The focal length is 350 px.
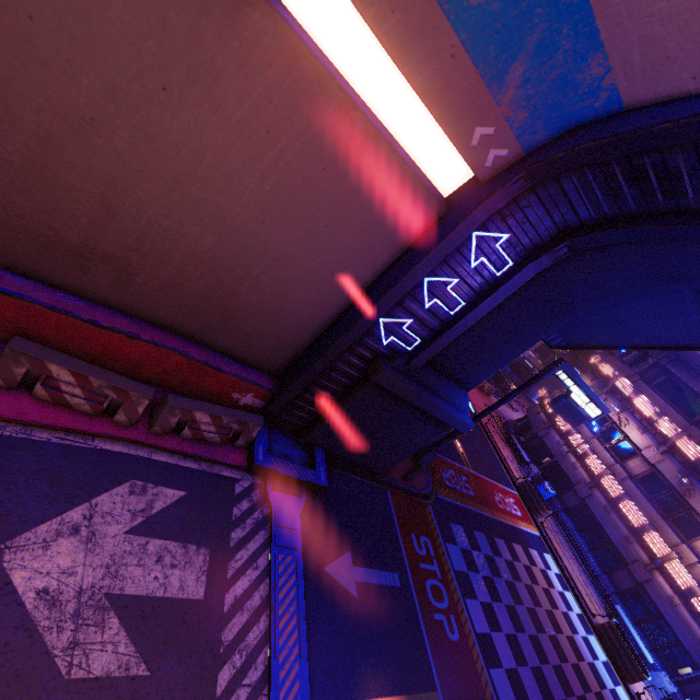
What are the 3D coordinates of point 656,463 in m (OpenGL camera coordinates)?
(19.12, -7.05, -21.81)

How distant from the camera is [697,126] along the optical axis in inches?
181

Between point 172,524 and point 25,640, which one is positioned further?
point 172,524

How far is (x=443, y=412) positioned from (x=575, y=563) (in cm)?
1911

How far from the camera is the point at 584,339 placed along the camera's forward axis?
44.7ft

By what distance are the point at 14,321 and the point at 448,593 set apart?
13858mm

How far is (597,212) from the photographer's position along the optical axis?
23.1 feet

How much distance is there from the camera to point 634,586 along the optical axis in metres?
20.5

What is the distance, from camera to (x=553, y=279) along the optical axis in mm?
8836

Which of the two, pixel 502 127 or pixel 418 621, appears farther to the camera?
pixel 418 621

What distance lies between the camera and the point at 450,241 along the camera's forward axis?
7.38 m

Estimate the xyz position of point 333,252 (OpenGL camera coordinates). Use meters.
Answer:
(-0.38, 2.20, -7.88)

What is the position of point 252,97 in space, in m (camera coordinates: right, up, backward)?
(-1.59, 4.09, -5.67)

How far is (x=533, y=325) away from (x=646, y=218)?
12.1 feet

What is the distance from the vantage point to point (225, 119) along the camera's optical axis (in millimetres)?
5785

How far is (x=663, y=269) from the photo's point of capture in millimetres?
7926

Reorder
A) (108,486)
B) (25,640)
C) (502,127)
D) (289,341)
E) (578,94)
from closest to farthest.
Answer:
(25,640)
(578,94)
(502,127)
(108,486)
(289,341)

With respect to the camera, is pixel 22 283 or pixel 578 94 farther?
pixel 22 283

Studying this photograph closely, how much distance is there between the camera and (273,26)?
5105 millimetres

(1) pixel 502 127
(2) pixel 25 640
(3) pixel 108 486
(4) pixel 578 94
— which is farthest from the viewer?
(3) pixel 108 486

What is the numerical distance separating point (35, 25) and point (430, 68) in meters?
5.48

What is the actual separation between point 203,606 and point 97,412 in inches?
169

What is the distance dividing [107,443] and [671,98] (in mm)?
11110
